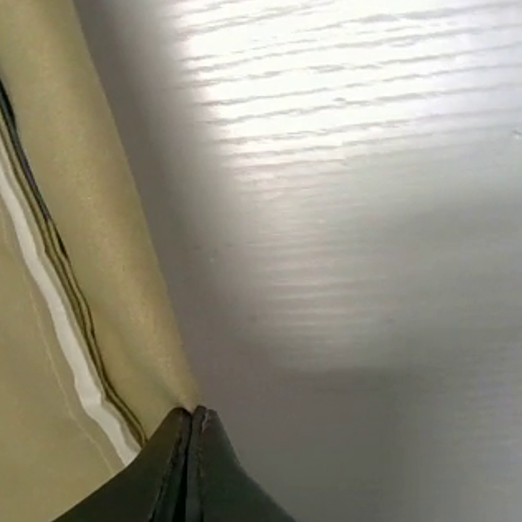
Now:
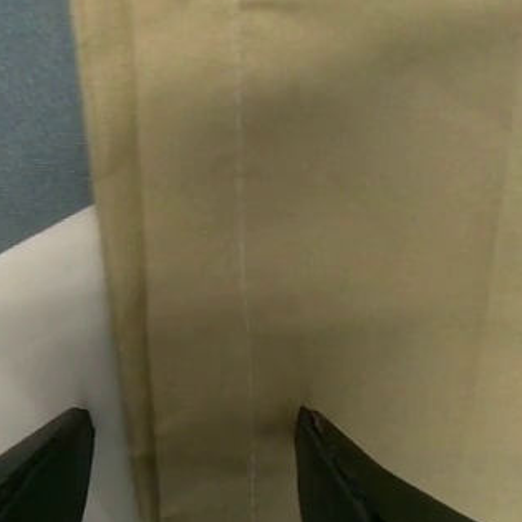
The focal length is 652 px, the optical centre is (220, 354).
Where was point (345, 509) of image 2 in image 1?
on the gripper
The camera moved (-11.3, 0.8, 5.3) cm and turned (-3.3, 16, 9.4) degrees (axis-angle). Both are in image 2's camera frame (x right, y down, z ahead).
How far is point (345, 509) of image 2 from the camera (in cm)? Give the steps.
Match in image 1: it moves with the camera, so can't triangulate
Depth ≈ 9.8 cm
